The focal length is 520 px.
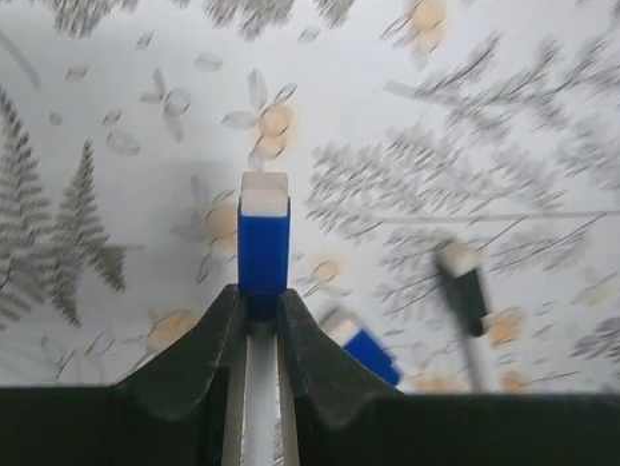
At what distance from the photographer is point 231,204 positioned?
17.3 cm

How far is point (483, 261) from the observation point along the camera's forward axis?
21.6 centimetres

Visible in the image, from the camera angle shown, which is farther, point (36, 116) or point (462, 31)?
point (462, 31)

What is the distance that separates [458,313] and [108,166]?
143 mm

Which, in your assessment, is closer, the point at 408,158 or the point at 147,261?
the point at 147,261

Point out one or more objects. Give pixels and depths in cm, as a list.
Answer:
- blue-capped white marker [264,247]: 12.8 cm

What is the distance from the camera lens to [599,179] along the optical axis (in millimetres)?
222

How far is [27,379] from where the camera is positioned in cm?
16.8

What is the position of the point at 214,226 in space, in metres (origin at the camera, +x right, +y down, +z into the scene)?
(-0.032, -0.002, 0.173)

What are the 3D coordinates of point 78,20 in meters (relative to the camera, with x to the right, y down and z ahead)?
(-0.065, -0.059, 0.140)

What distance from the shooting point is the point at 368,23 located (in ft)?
0.554

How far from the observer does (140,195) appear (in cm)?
16.2

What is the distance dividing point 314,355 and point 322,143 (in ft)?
0.319

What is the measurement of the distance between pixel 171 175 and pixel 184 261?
0.097ft

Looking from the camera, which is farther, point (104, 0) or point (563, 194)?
point (563, 194)

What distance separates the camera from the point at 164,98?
155 millimetres

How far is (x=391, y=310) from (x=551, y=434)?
0.177 m

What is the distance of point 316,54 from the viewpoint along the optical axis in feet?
0.546
